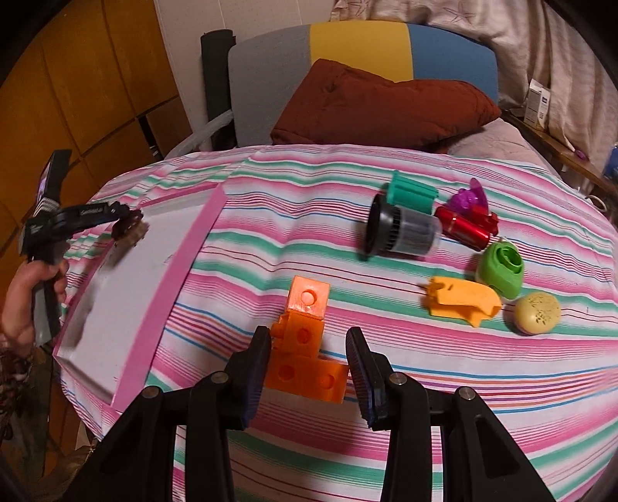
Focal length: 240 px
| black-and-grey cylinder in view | true |
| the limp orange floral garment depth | not visible |
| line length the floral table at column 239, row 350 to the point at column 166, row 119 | not visible |
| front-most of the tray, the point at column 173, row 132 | the tray |
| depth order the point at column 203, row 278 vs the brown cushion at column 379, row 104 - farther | the brown cushion at column 379, row 104 |
